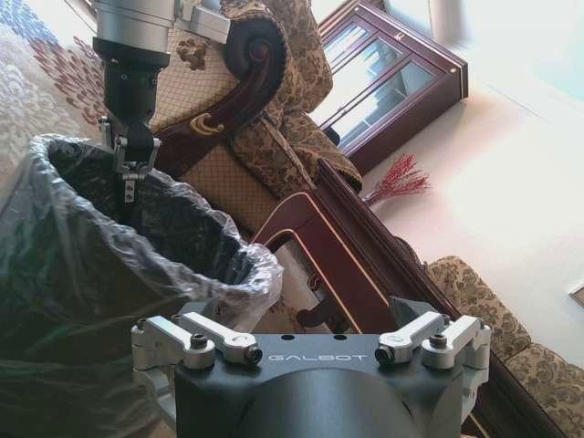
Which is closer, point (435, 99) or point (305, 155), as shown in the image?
point (305, 155)

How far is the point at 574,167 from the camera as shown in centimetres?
268.9

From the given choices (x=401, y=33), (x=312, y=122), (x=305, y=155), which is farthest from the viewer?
(x=401, y=33)

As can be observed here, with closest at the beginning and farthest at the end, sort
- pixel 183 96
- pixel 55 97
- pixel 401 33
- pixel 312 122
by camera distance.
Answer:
pixel 55 97 < pixel 183 96 < pixel 312 122 < pixel 401 33

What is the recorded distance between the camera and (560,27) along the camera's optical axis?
100.10 inches

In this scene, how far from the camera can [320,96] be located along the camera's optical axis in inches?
84.86

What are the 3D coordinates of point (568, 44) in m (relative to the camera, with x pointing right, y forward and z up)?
(2.037, 2.577, 1.287)

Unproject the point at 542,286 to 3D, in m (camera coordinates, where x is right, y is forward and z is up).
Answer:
(1.787, 2.479, -0.454)

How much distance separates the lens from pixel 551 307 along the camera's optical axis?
2412mm

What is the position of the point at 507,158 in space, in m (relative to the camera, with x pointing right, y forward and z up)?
(1.823, 2.932, 0.522)

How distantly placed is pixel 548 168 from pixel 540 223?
47.2cm

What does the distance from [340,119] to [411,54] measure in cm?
84.9

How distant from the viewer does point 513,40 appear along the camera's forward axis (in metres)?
2.994

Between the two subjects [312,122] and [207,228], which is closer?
[207,228]

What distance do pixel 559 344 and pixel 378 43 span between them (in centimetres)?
295.8

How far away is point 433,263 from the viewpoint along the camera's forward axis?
2594 mm

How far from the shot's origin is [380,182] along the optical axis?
10.370 feet

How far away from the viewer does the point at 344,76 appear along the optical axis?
358.3cm

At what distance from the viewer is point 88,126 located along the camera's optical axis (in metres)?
1.099

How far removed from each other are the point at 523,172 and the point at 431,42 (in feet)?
4.548

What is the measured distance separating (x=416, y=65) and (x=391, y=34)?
485 mm

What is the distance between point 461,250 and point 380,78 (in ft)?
5.636

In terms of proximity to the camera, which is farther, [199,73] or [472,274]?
[472,274]
